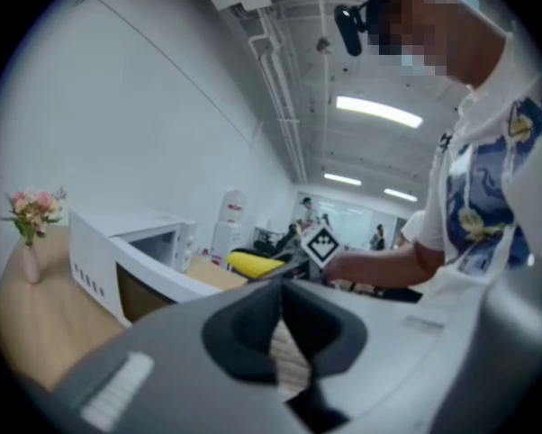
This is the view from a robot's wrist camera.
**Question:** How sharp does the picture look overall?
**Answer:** Somewhat soft and blurry

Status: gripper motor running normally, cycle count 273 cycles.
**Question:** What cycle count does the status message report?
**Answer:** The status message reports a count of 273 cycles.

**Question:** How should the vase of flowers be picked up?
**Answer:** Grip the vase gently around its body and keep it upright so the flowers don't spill out.

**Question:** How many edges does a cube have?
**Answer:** Twelve edges

**Question:** Which lies at the greater depth: the spot at [204, 134] or the spot at [401, 209]? Answer in a sentence.
**Answer:** The spot at [401, 209] is further.

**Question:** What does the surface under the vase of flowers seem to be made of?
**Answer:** Light-coloured wood

**Question:** Give me the depth of the spot seen at [253, 264]. In m, please. Answer in a sentence.
**Answer:** The spot seen at [253, 264] sits about 0.29 m away.

